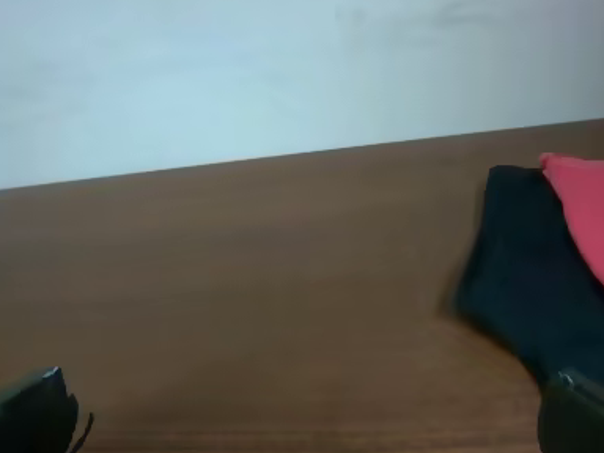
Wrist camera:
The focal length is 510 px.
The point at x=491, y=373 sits 31 cm from the camera.
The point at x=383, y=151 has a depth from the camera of 60 cm.
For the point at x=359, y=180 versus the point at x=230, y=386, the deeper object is the point at x=359, y=180.
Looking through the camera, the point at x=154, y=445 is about 30 cm away.
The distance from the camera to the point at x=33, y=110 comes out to 62 cm.
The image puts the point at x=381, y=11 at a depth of 54 cm.
